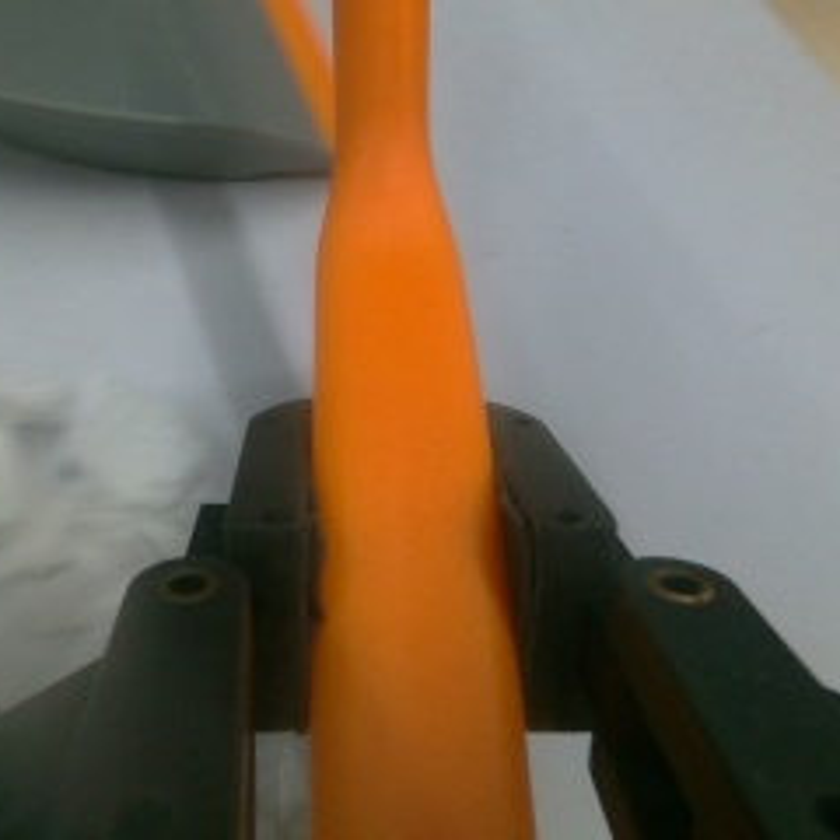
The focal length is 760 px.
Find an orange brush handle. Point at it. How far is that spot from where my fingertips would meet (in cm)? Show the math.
Where the fingertips would meet: pixel (384, 477), depth ≈ 11.2 cm
Orange brush handle: pixel (400, 526), depth ≈ 8.3 cm
Forward = object depth - fingertip depth = 8.3 - 11.2 = -2.9 cm
Right of the fingertips ≈ -0.1 cm
Down from the fingertips ≈ 0.3 cm
Total distance = √(forward² + right² + down²) = √((-2.9)² + (-0.1)² + 0.3²) = 2.9 cm
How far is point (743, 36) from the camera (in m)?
0.274
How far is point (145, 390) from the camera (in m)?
0.170
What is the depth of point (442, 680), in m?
0.075
